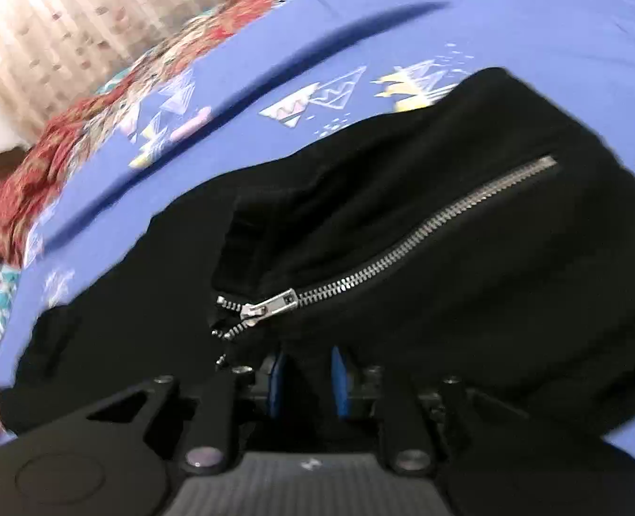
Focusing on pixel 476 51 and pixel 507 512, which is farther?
pixel 476 51

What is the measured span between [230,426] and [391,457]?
0.108ft

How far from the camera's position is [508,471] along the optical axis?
0.154 feet

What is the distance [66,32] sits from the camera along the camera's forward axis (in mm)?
921

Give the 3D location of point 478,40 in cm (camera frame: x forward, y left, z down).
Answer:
(31.4, -18.2, -24.8)

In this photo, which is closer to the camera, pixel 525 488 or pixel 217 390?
pixel 525 488

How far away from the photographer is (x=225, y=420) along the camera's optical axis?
0.07 meters

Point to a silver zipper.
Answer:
(279, 304)

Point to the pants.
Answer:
(410, 215)

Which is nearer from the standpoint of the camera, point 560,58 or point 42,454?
point 42,454

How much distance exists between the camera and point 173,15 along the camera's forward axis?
0.99 meters

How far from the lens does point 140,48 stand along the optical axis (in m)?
1.06

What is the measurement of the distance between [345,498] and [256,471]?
16mm

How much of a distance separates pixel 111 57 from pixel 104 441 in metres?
1.53

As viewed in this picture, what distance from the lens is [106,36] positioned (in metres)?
0.99

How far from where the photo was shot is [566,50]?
24.4 cm

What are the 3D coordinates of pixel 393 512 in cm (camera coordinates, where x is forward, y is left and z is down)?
(4.2, -1.2, 3.8)

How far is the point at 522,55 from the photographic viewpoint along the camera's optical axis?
271 mm

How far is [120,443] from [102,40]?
5.011 feet
